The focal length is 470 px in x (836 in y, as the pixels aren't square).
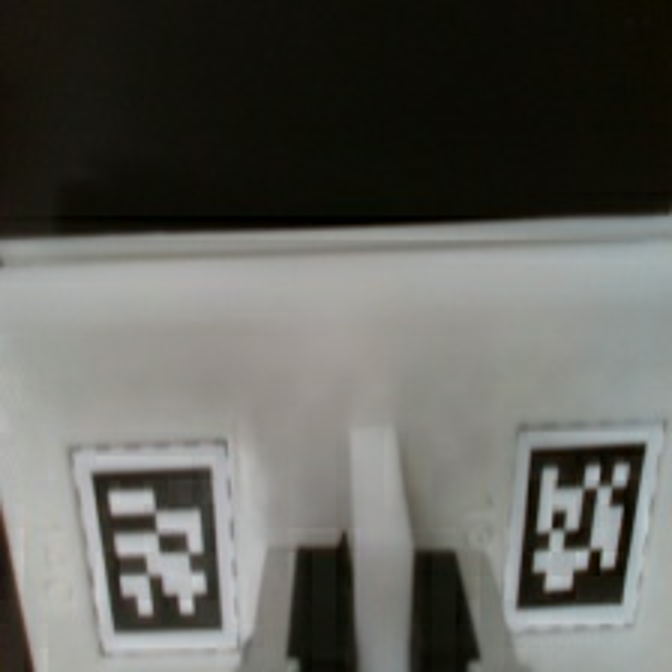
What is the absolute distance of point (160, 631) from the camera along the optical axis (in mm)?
76

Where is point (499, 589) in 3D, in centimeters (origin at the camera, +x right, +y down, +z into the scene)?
(2.6, 2.4, 7.8)

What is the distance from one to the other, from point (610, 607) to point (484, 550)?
23mm

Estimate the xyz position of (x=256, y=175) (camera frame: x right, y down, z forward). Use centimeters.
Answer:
(-1.5, -1.5, 8.4)

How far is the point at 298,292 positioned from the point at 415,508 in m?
0.027

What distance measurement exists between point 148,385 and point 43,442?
0.016 meters

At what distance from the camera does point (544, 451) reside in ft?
0.242

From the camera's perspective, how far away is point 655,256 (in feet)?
0.245

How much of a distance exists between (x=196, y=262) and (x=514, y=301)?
1.80 inches

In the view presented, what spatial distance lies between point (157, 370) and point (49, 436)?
0.66 inches

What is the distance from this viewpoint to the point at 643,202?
8.6 cm

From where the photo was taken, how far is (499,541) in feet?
0.250

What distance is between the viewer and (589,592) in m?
0.079

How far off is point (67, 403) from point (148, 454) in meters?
0.012

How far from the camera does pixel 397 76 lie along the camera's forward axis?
81 millimetres

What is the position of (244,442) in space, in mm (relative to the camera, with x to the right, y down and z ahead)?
(-14, 9, 71)

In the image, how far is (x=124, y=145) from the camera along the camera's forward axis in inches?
3.25

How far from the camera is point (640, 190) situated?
0.086 metres
